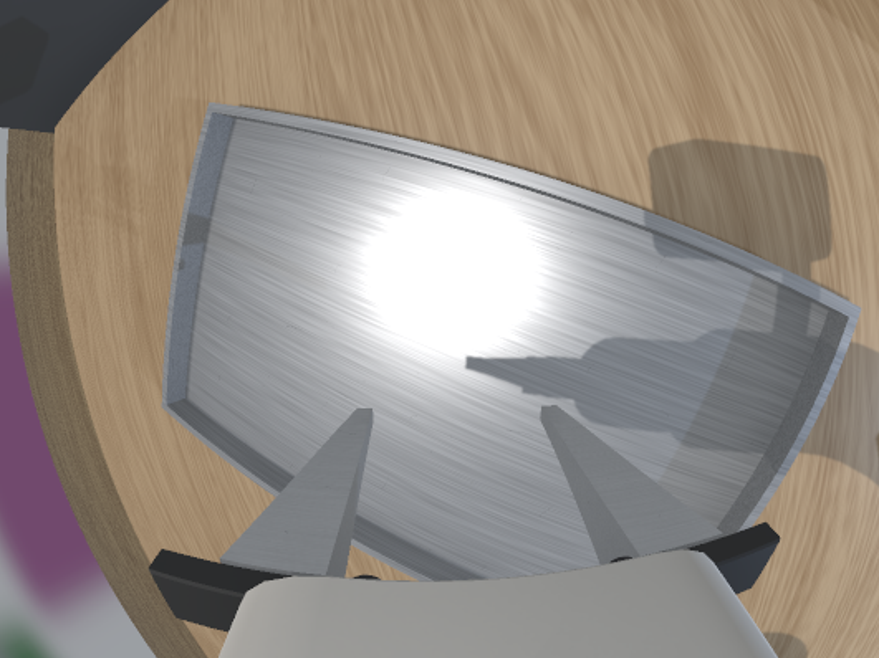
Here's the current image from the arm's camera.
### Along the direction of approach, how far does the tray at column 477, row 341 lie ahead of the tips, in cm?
Roughly 4.3 centimeters.

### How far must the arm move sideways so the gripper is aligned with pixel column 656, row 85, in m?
Approximately 0.074 meters to the right.

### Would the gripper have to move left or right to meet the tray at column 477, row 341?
Going by the photo, right.

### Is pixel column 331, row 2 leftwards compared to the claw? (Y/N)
Y

